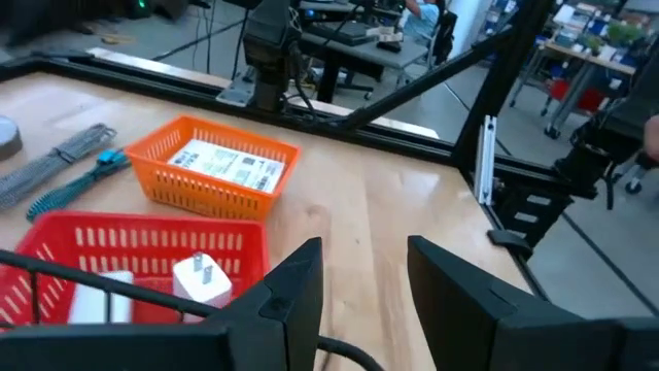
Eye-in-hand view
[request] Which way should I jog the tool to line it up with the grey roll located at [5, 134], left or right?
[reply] Left
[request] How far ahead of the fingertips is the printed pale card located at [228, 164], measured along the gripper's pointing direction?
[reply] Approx. 263mm
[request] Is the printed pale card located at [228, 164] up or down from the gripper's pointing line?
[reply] Down
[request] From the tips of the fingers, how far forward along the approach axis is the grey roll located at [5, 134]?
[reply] Approx. 254mm
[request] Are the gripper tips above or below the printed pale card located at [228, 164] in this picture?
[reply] Below
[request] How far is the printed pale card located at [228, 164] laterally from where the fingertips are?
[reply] Left 128mm
